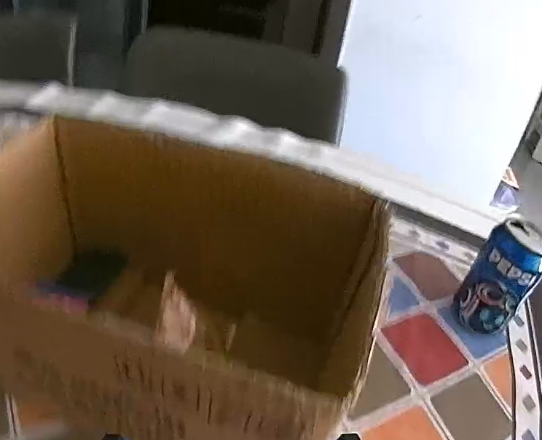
Prompt: Can you tell how far the spot at (439, 278) is from the camera? Roughly is fine. Don't use digits.
Response: forty-six centimetres

Prompt: How much more distant than the spot at (454, 266) is the spot at (490, 99)? Roughly is fine. Don't use digits.
Response: seventy-four centimetres

Prompt: I need to know which is nearer the camera, the spot at (469, 438) or the spot at (371, 282).
Response: the spot at (371, 282)

Prompt: Work out how far the spot at (336, 284) is from the camera's viewpoint. Roughly is fine. Don't use digits.
Response: thirty centimetres

Prompt: What's the range from the camera to the spot at (241, 56)? Roughly is fine. Don't use digits.
Response: sixty-eight centimetres

